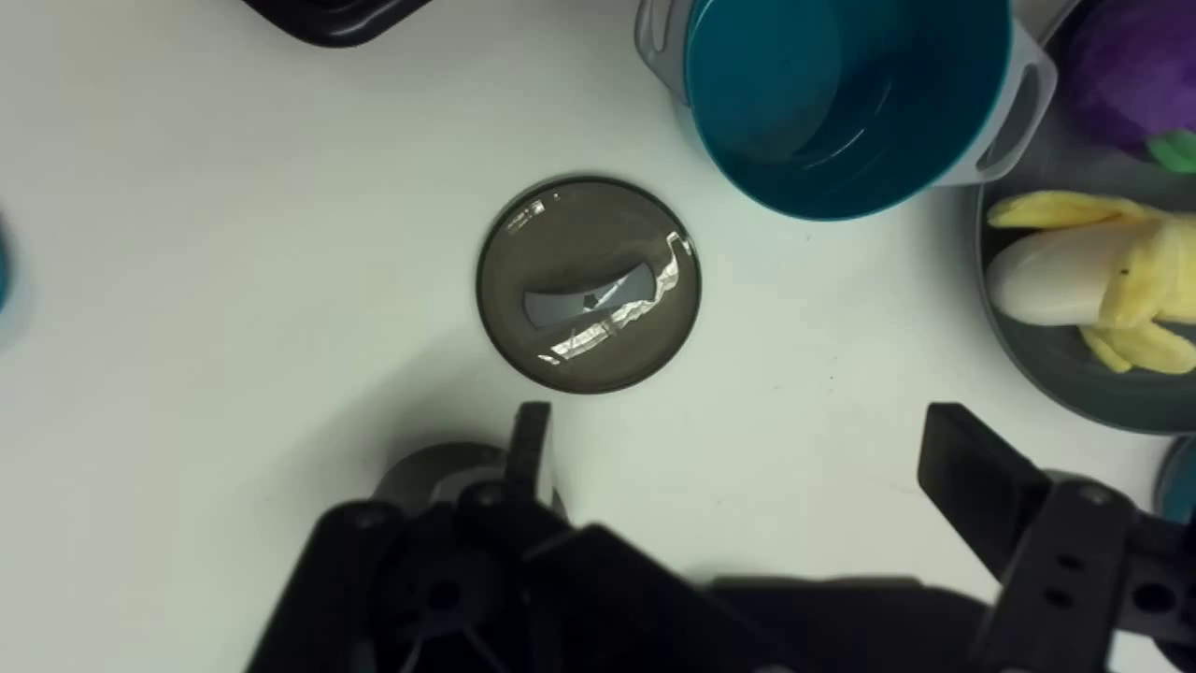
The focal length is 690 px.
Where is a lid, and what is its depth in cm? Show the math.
Pixel: (588, 284)
Opposite edges: (475, 284), (701, 284)
Span in the image = 701 - 475 = 226 px
Actual span ≈ 11.4 cm
Depth = focal length * actual span / span in the image = 690 * 11.4 / 226 = 34.8 cm
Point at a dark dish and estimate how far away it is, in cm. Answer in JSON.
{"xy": [1046, 360], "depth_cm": 35.1}
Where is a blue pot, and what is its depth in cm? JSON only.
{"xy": [845, 103], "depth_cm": 31.5}
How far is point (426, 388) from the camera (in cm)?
36.6
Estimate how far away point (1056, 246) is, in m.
0.302
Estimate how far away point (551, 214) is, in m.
0.332
